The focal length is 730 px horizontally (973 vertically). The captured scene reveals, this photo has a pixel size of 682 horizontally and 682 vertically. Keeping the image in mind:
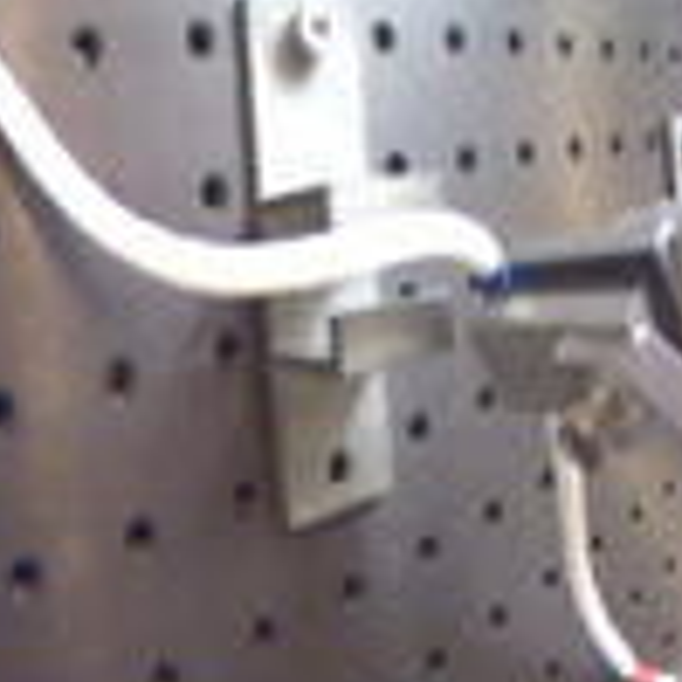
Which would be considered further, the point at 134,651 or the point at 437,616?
the point at 437,616

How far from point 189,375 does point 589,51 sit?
0.154m

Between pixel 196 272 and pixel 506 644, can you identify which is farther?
pixel 506 644

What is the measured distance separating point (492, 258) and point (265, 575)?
73 millimetres

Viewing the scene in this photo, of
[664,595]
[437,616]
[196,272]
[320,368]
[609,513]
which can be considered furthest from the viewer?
[664,595]

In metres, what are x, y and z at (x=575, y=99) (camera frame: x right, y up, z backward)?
(0.074, 0.057, -0.216)

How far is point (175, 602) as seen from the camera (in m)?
0.145

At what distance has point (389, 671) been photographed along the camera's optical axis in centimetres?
17.9

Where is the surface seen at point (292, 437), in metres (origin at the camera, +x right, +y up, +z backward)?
(-0.010, -0.016, -0.157)

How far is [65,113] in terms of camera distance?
12.9cm

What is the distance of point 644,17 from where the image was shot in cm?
24.1

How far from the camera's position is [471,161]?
0.194 meters

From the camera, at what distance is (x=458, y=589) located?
19.2cm

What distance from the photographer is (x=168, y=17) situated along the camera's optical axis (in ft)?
0.460

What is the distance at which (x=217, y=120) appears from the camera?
0.485 feet

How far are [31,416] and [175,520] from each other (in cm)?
3.4

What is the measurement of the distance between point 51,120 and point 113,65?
0.015 metres
